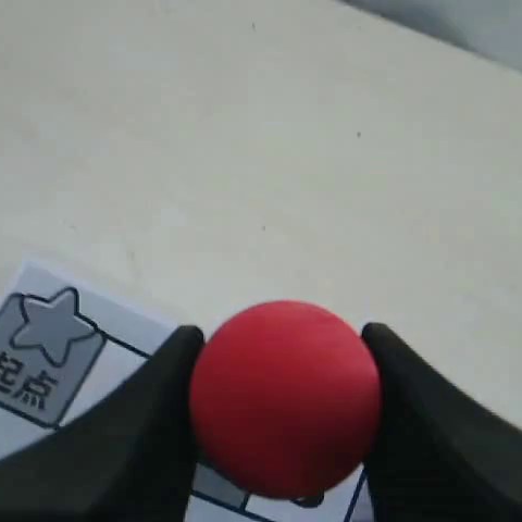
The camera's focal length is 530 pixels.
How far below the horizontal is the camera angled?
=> Approx. 71 deg.
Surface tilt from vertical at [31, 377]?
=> Approx. 90 deg.
